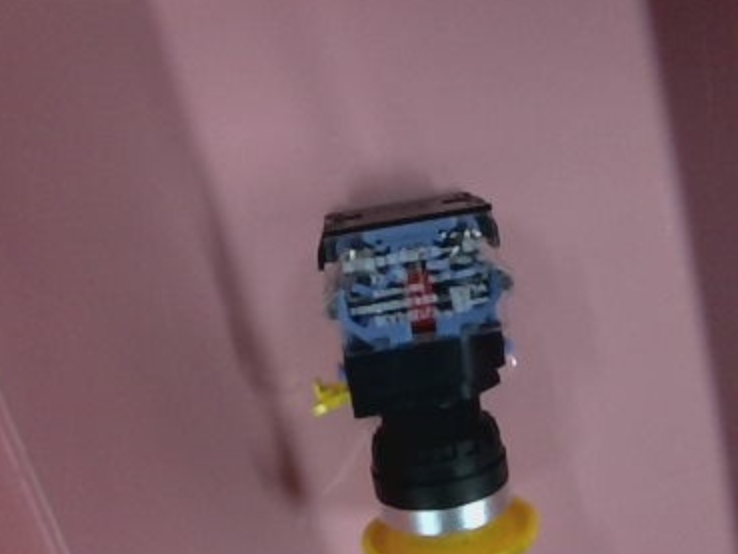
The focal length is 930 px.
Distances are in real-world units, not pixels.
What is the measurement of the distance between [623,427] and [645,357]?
0.02 m

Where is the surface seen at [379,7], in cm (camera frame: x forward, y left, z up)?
(19.3, -0.2, 5.5)

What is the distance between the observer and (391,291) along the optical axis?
0.590ft

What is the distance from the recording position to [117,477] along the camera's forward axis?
0.21m

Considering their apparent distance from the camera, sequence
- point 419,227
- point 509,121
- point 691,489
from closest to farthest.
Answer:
point 419,227 → point 509,121 → point 691,489

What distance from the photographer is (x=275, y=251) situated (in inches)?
8.00

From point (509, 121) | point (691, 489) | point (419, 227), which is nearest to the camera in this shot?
point (419, 227)

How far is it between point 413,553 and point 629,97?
0.352 ft

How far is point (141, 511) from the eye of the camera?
0.21m

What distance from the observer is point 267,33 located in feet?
0.63

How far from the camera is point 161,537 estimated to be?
0.710ft

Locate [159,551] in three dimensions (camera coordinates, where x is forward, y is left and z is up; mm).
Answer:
(217, 50, -65)

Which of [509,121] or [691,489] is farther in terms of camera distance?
[691,489]

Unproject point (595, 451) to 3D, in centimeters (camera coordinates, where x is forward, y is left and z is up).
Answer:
(22.0, -5.4, -4.2)

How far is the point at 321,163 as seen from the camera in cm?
20.0

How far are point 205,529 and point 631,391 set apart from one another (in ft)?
0.35

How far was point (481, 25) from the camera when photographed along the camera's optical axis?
0.20m

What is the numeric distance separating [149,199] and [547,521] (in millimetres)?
121

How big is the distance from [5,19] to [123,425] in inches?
3.47

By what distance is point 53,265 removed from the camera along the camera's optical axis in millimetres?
200

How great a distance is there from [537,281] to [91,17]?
0.11m

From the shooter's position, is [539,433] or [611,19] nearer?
[611,19]

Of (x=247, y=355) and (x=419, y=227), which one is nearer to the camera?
(x=419, y=227)
